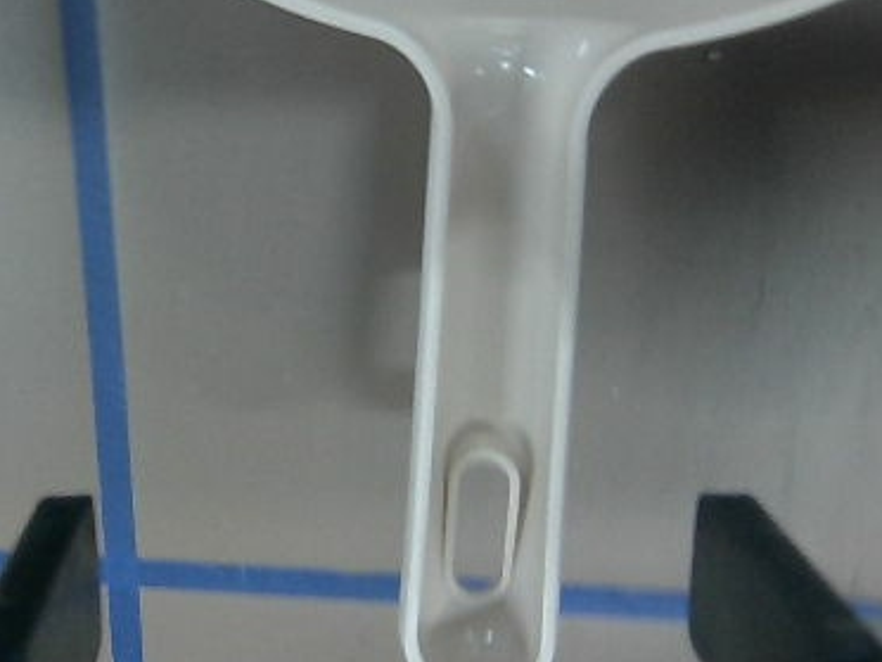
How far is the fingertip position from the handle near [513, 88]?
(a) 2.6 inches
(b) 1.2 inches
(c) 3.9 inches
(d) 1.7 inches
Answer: (c)
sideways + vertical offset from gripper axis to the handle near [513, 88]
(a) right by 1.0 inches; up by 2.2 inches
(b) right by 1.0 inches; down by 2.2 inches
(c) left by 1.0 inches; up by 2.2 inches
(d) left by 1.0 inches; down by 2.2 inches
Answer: (a)
